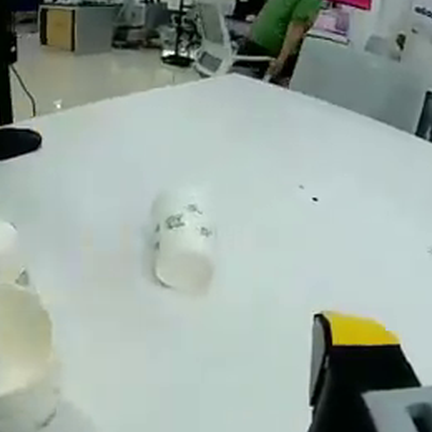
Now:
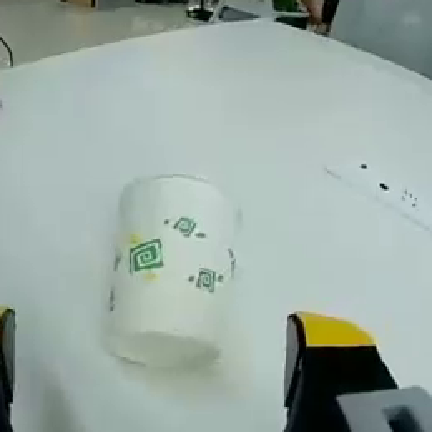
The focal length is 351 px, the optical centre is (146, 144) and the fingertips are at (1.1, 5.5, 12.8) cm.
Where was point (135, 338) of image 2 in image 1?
[173, 263]
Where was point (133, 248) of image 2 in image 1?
[166, 219]
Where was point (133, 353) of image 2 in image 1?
[168, 278]
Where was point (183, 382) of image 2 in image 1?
[197, 299]
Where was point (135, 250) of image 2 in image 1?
[167, 219]
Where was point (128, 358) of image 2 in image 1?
[165, 282]
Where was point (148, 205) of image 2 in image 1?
[173, 198]
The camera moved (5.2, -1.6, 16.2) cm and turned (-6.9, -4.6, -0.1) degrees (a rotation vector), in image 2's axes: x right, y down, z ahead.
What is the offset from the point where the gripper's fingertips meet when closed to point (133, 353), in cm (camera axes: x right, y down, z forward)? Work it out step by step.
Same point in image 1: (168, 278)
Lens distortion: too large to triangulate
Depth by eye ≈ 14.5 cm
Right of the camera ≈ -0.6 cm
Down from the camera ≈ 9.9 cm
From the fingertips = (right, down, depth) - fingertips = (-0.6, 9.9, 14.5) - (1.1, 5.5, 12.8) = (-1.7, 4.4, 1.7) cm
Between the fingers? no
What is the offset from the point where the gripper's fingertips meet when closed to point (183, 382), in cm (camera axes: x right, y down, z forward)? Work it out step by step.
Same point in image 1: (197, 299)
Lens distortion: too large to triangulate
Depth by eye ≈ 14.8 cm
Right of the camera ≈ 1.9 cm
Down from the camera ≈ 12.2 cm
From the fingertips = (right, down, depth) - fingertips = (1.9, 12.2, 14.8) - (1.1, 5.5, 12.8) = (0.8, 6.7, 2.0) cm
Between the fingers? no
